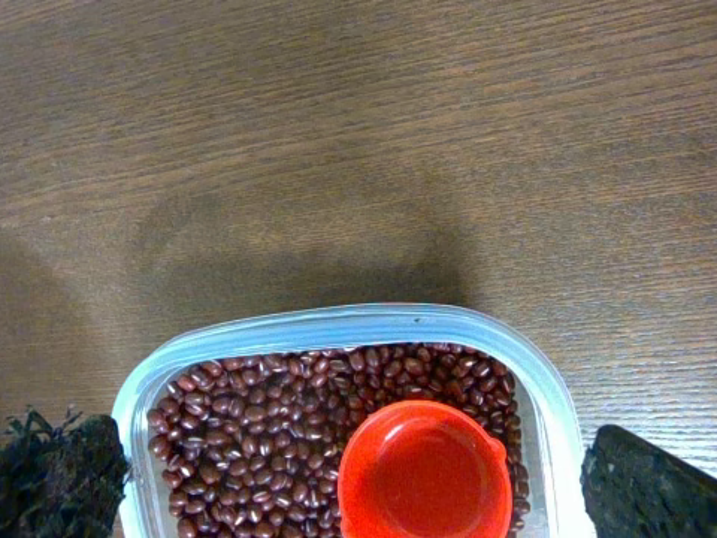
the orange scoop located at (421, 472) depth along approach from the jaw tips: 55mm
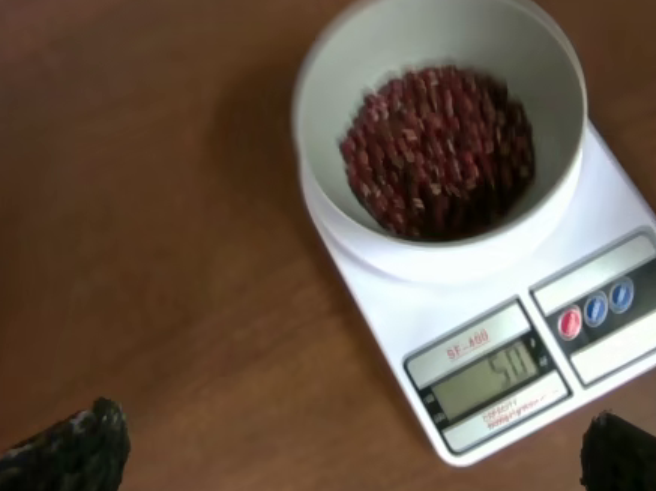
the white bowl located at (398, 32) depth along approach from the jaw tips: 183mm
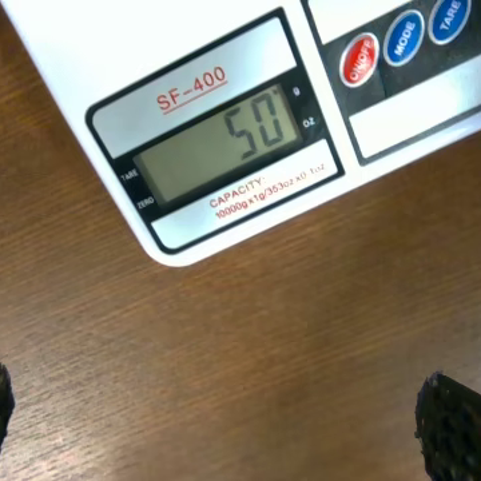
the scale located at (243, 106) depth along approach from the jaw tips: 71mm
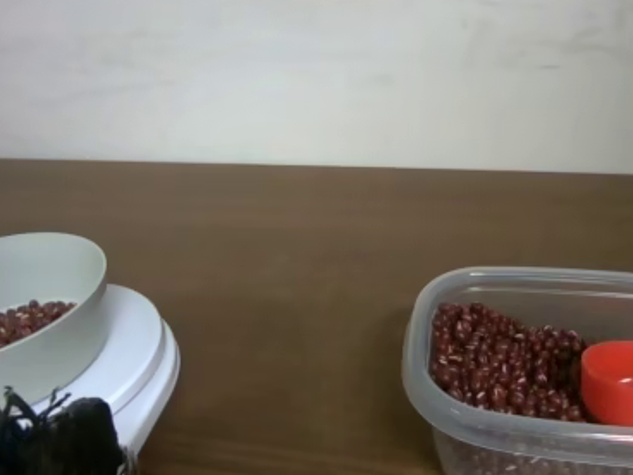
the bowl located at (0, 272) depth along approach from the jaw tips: 221mm
